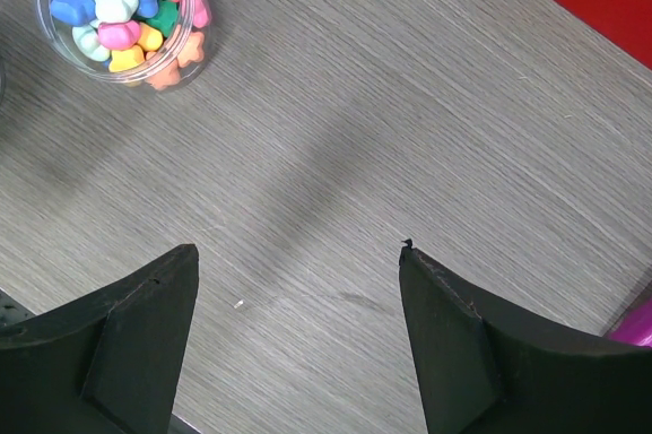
[INFO] gripper approach distance the jar seen at 164,69: 15.3 cm
